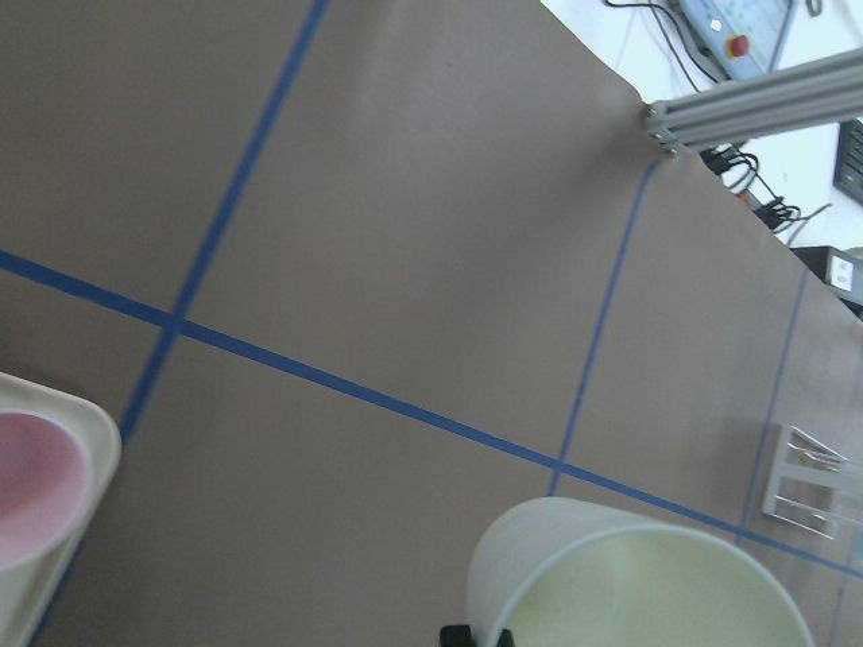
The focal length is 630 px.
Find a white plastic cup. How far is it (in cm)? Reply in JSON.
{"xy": [595, 560], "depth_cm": 22.9}
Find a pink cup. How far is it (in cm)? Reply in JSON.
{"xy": [46, 472], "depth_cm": 34.1}
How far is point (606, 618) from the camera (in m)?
0.230
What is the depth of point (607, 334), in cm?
66.6
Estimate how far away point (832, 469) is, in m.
1.013
